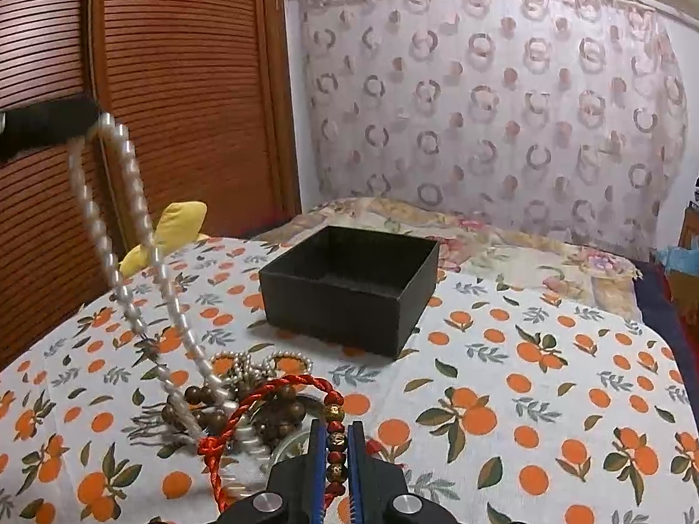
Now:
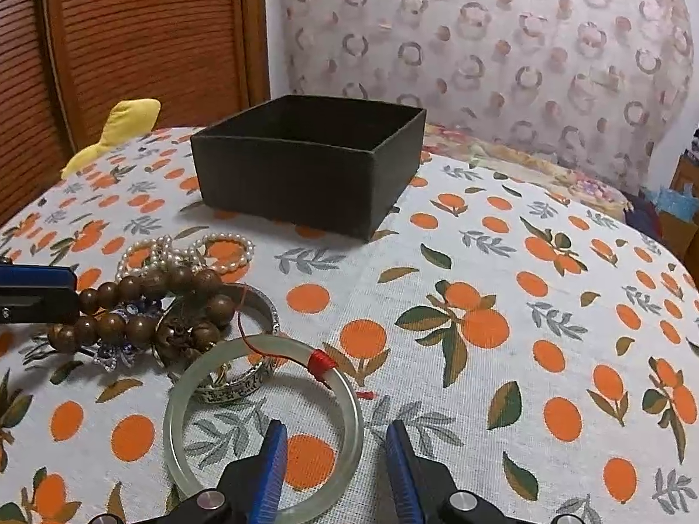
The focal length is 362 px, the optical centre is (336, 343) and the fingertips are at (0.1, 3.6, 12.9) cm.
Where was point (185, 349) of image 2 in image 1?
[273, 440]
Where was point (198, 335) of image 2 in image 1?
[281, 429]
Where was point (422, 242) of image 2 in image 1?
[436, 357]
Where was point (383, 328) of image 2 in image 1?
[407, 425]
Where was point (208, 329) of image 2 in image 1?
[287, 426]
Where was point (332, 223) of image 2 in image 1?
[369, 346]
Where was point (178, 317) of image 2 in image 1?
[267, 416]
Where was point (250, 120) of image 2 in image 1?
[300, 252]
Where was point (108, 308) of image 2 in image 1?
[208, 405]
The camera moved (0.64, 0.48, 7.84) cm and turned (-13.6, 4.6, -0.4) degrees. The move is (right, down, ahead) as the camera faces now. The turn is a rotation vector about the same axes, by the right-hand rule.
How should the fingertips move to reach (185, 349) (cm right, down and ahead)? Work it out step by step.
In image 1: (273, 440)
Lens distortion: too large to triangulate
Estimated depth: about 14.6 cm
Right of the camera: about -6.5 cm
Down from the camera: about 0.3 cm
Offset = (right, down, depth) - fingertips = (-6.5, 0.3, 14.6) - (0.1, 3.6, 12.9) = (-6.6, -3.3, 1.7) cm
If I closed now, would that point be between the fingertips? no
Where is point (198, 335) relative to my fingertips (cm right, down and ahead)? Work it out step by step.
In image 1: (281, 429)
Lens distortion: too large to triangulate
Estimated depth: about 14.4 cm
Right of the camera: about -5.8 cm
Down from the camera: about -0.4 cm
Offset = (right, down, depth) - fingertips = (-5.8, -0.4, 14.4) - (0.1, 3.6, 12.9) = (-5.9, -4.0, 1.5) cm
If I closed now, would that point be between the fingertips? no
